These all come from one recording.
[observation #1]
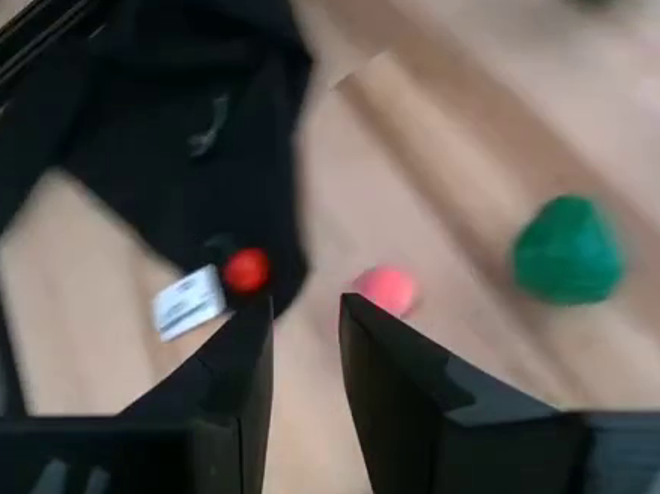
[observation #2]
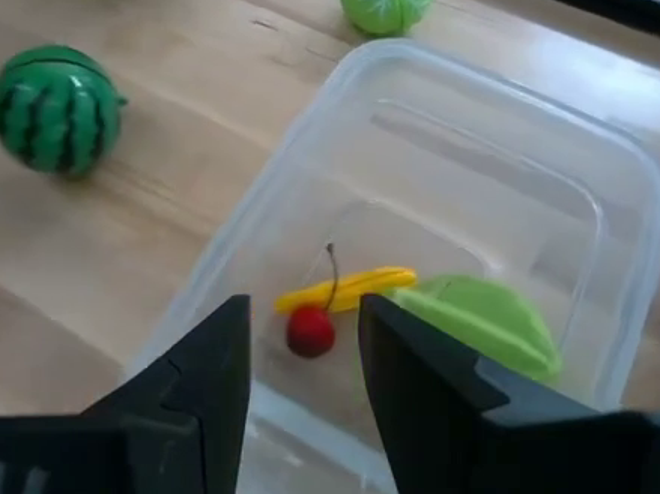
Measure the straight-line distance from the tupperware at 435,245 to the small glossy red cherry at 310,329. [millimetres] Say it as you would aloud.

seventy-eight millimetres

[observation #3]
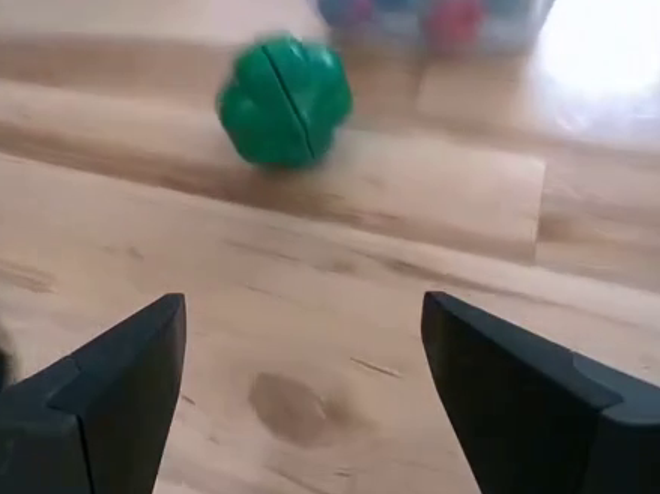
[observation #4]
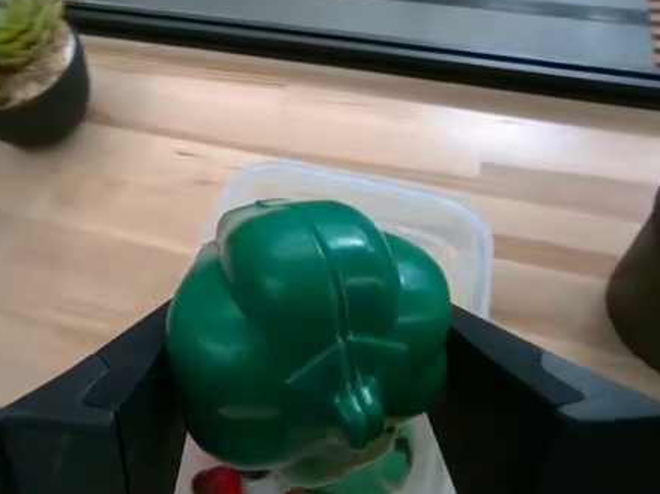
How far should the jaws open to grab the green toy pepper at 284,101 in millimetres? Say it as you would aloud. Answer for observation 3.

forty-one millimetres

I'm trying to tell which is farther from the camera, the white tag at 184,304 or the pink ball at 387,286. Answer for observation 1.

the white tag

